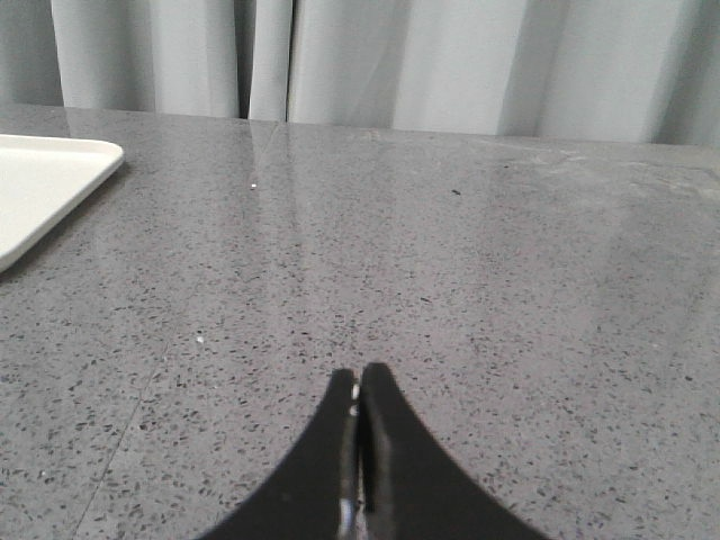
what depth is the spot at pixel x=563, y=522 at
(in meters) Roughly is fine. Maybe 0.18 meters.
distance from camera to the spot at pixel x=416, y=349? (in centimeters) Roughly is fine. Depth: 26 centimeters.
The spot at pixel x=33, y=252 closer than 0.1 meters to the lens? no
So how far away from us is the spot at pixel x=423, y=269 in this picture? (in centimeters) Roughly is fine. The depth is 33 centimeters.
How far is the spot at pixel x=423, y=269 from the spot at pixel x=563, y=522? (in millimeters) Straight line: 169 millimeters.
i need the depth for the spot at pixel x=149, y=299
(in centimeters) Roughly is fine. About 28 centimeters.
